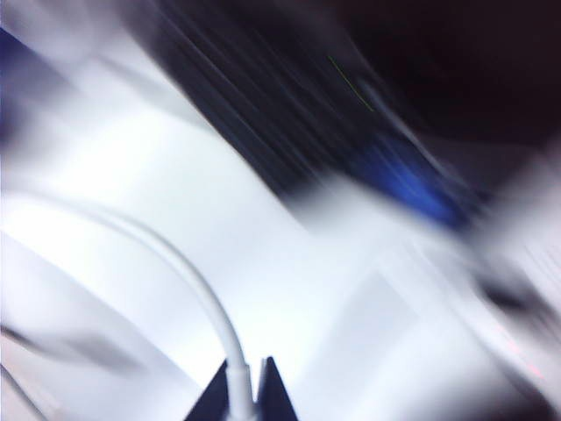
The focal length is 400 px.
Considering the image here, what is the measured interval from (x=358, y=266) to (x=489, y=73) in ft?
0.707

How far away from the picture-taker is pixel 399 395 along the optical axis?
1.002ft

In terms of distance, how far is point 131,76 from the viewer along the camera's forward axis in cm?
52.5

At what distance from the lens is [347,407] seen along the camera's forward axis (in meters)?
0.312

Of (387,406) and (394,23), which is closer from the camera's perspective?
(387,406)

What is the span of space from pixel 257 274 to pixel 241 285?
0.060 ft

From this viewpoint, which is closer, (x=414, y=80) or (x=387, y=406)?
(x=387, y=406)

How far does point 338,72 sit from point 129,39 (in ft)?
1.065

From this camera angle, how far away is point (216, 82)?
17.39 inches

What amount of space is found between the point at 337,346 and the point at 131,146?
0.331m

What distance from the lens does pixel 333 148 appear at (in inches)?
14.47

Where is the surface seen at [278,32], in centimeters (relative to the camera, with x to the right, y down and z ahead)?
(-0.8, -19.3, 43.7)

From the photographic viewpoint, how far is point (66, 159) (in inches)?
19.68

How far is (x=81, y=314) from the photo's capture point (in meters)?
0.457

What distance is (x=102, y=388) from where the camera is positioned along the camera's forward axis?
419 millimetres

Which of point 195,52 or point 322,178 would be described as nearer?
point 322,178

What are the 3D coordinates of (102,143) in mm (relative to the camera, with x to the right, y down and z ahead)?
(-226, -81, 494)
